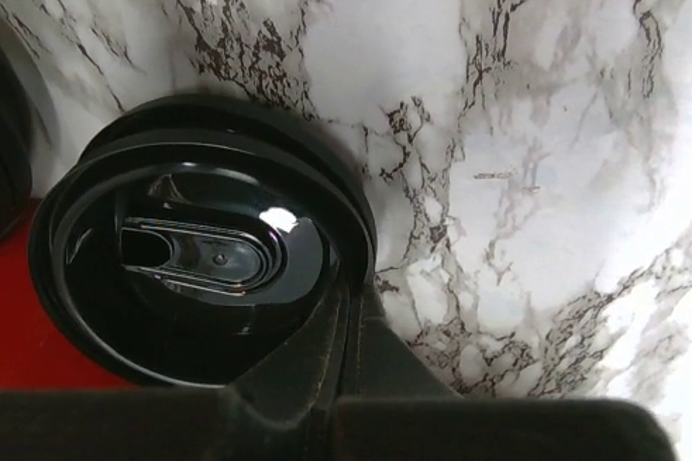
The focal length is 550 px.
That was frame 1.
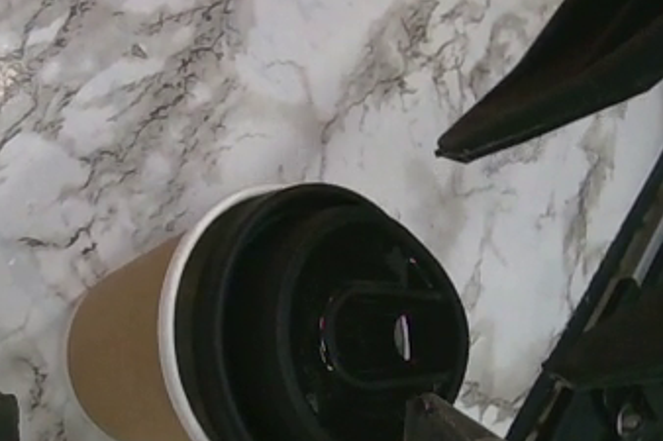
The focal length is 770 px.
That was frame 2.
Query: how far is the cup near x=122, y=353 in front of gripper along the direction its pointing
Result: Roughly 4.8 cm
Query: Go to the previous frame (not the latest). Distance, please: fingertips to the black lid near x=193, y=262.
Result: Roughly 5.0 cm
